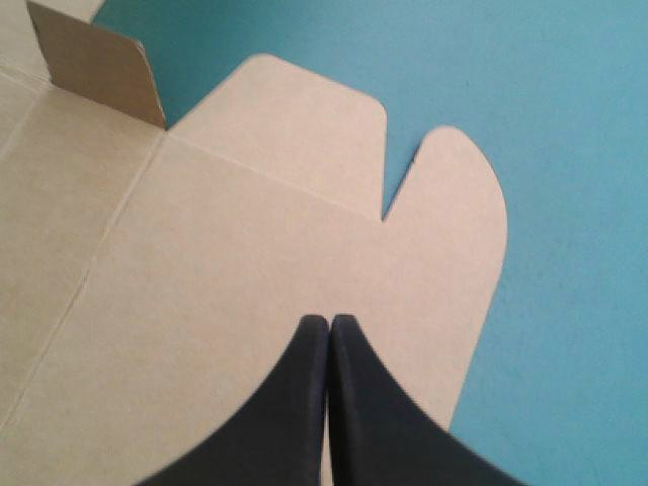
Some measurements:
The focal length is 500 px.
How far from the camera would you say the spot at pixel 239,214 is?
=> 38.6 centimetres.
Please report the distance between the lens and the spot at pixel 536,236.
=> 40.8 centimetres.
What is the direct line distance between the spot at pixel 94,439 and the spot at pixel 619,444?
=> 37.9 centimetres.
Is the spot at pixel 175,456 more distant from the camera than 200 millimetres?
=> Yes.
